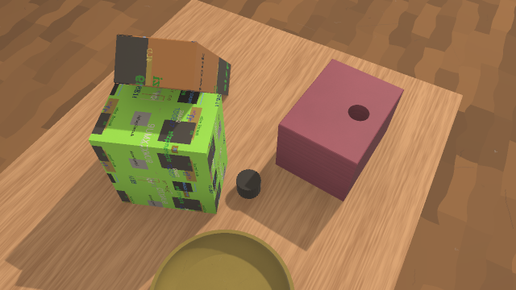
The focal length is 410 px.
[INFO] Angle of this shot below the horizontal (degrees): 54
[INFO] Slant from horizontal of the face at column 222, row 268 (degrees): 0
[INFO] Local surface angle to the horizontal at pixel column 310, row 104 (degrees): 0
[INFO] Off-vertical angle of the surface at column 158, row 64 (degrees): 48
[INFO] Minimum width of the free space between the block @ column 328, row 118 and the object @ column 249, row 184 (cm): 2
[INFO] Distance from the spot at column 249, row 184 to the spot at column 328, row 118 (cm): 7
